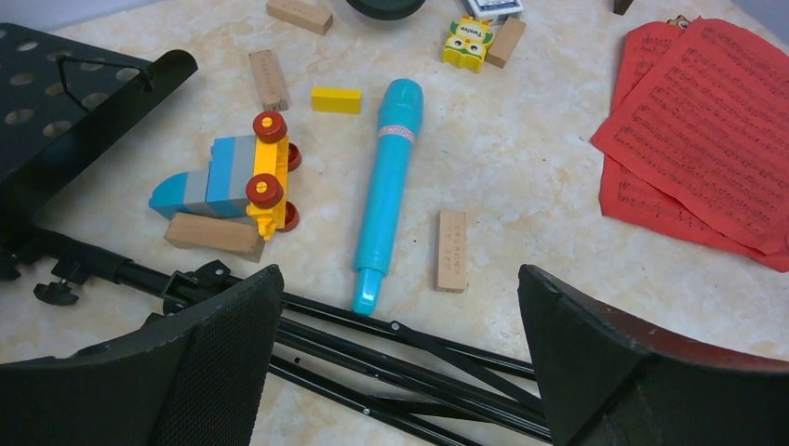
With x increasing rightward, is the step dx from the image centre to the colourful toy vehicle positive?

No.

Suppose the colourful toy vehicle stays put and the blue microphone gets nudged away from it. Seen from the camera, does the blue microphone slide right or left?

Right.

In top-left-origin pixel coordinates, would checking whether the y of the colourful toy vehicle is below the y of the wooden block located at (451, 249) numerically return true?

Yes.

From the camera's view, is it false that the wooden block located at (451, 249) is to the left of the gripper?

Yes.

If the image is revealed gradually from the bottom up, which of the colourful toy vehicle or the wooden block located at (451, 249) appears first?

The wooden block.

